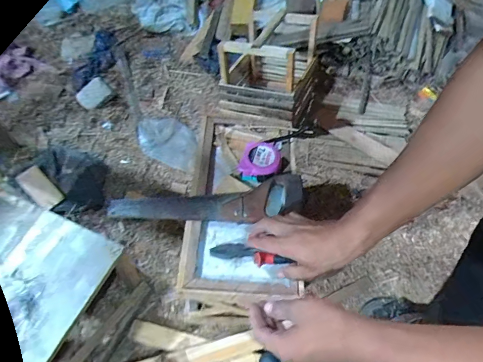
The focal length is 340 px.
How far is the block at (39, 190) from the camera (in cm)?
84.5
